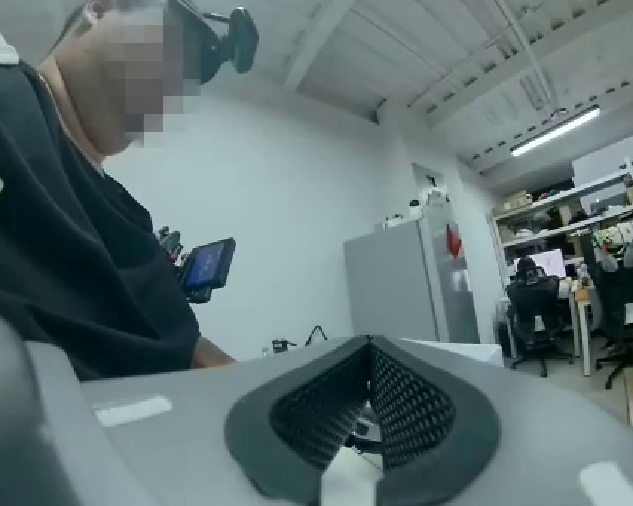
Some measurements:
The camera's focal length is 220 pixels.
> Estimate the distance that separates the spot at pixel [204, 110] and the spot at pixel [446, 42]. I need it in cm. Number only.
179
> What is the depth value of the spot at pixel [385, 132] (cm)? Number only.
177
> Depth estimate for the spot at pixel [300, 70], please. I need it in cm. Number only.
132
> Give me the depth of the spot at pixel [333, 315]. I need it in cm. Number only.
131
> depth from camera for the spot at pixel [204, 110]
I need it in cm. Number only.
123
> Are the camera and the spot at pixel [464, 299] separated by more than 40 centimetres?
Yep.
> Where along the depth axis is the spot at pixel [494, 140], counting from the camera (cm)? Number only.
219
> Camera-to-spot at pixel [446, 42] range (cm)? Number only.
108
